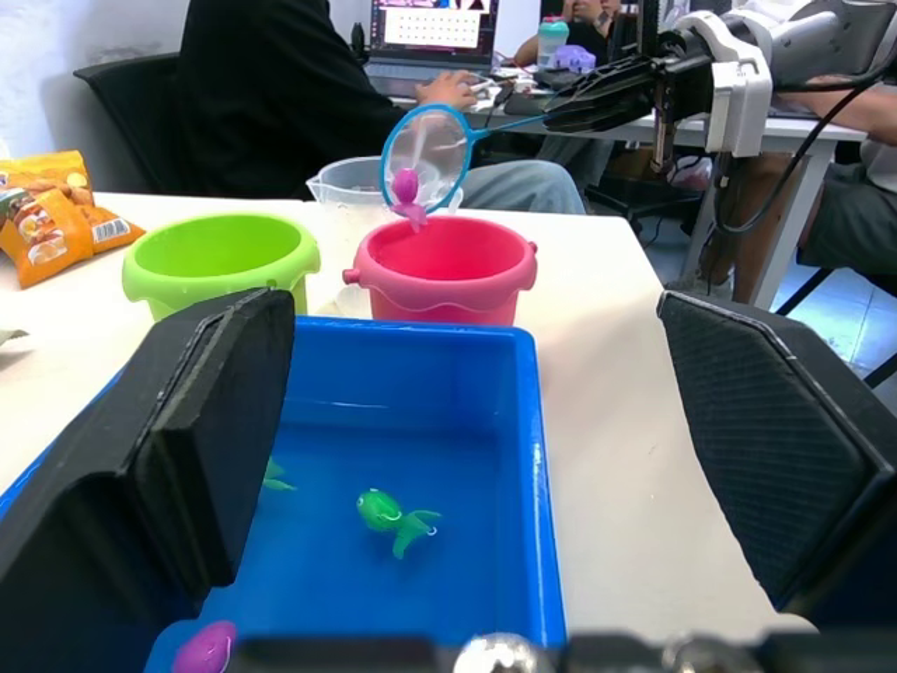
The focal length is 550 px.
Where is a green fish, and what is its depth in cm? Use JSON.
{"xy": [381, 512], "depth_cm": 25.1}
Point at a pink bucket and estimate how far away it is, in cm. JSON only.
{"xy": [463, 269], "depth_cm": 41.4}
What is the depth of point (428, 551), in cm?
25.2
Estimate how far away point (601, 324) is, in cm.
45.6
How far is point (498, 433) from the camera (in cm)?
31.3
